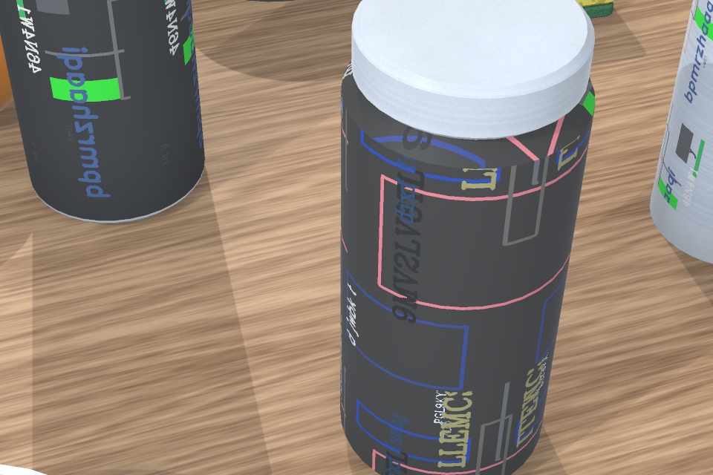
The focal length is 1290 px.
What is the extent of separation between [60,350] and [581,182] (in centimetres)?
19.2

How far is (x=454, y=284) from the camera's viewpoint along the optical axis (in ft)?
1.05

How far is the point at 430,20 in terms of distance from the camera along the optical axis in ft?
1.00

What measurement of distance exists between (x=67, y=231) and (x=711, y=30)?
0.24 metres

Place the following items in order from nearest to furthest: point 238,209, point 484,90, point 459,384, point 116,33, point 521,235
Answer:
1. point 484,90
2. point 521,235
3. point 459,384
4. point 116,33
5. point 238,209

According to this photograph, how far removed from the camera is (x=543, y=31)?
302 millimetres

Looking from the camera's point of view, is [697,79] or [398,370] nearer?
[398,370]

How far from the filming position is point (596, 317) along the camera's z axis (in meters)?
0.44

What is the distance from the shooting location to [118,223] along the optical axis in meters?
0.47

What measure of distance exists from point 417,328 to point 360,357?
0.03 metres

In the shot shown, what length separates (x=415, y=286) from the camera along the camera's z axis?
12.77 inches

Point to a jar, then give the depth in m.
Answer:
(457, 225), 0.307 m

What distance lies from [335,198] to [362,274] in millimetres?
151

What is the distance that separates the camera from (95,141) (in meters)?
0.44

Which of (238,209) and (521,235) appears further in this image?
(238,209)

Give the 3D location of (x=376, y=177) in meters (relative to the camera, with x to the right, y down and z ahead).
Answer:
(0.005, -0.014, 0.310)

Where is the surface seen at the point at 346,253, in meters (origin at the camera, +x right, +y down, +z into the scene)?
(-0.003, 0.004, 0.343)

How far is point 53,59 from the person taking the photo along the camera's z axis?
42.1cm
